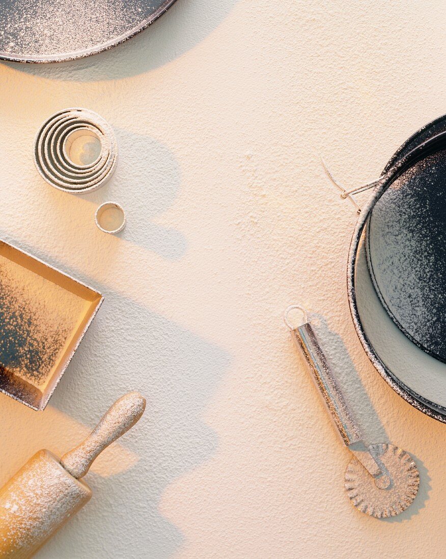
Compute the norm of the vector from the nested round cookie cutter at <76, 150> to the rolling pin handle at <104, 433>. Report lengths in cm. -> 23.2 centimeters
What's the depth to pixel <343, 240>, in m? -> 0.652 meters
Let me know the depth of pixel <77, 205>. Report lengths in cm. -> 64.3 centimeters
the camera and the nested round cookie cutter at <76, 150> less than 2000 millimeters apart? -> Yes
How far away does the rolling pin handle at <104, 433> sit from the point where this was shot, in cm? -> 59.8 centimeters
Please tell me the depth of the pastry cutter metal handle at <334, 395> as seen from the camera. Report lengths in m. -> 0.627 meters
